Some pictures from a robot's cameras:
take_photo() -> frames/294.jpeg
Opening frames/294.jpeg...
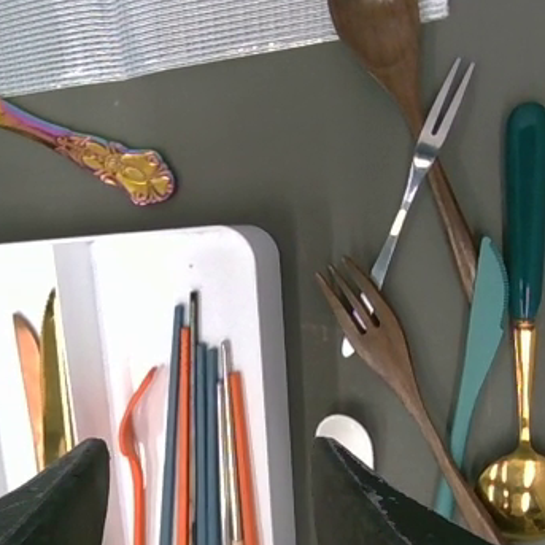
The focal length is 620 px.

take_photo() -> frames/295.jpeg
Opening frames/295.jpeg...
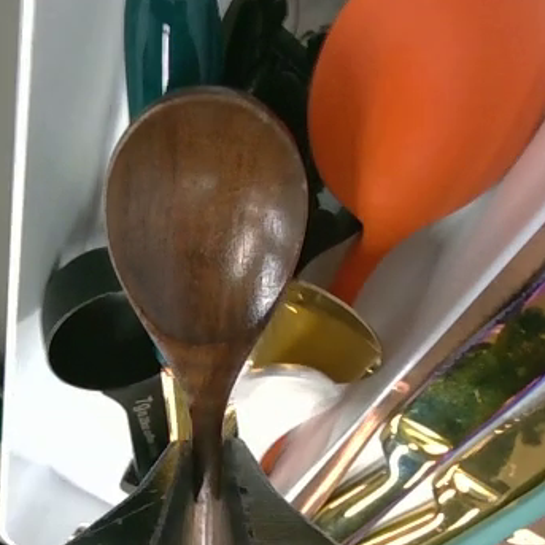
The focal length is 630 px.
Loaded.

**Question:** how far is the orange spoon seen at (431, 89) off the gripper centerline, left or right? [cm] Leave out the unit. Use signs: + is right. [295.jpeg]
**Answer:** 3.5

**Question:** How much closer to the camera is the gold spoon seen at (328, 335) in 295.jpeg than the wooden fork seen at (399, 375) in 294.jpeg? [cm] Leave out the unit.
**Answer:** 15.3

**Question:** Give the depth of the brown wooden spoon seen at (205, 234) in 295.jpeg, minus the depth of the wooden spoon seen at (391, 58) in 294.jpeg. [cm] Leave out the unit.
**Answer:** -14.8

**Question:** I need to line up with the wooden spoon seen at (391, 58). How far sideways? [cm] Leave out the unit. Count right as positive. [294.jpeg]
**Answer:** 7.1

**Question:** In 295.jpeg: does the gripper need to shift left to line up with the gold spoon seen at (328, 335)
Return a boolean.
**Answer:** false

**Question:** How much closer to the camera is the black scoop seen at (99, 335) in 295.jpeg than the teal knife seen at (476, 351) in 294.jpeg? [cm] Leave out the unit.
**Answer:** 10.9

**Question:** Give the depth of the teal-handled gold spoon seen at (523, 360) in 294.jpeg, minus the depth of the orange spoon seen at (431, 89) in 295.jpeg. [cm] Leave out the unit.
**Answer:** 16.0

